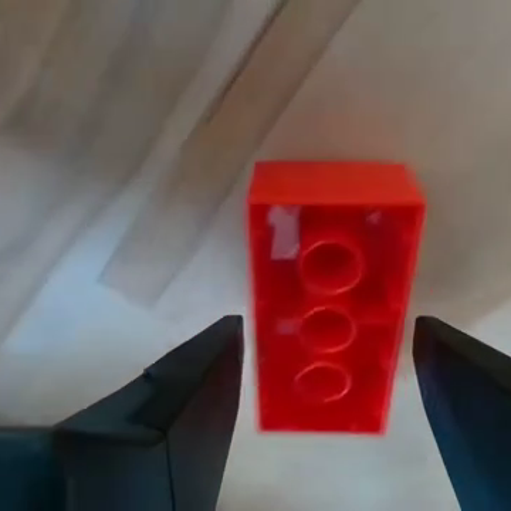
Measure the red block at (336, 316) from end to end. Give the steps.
Physical span ≈ 6.6 cm
Endpoints: (336, 162), (336, 430)
Span in the image = 430 - 162 = 268 px
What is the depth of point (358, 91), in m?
0.097
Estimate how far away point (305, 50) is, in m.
0.093
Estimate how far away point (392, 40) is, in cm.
9.2
